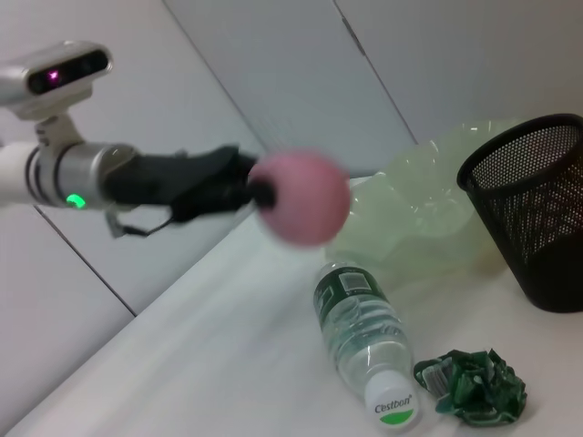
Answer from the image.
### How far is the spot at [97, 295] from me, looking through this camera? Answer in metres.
about 0.869 metres

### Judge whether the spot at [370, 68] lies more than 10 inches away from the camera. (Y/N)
Y

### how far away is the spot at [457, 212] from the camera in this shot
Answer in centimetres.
about 55.5 centimetres

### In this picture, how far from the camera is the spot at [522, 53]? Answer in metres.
about 0.486 metres

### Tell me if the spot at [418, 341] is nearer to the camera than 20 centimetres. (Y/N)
N

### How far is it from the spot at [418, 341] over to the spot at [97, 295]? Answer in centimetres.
about 60.0 centimetres

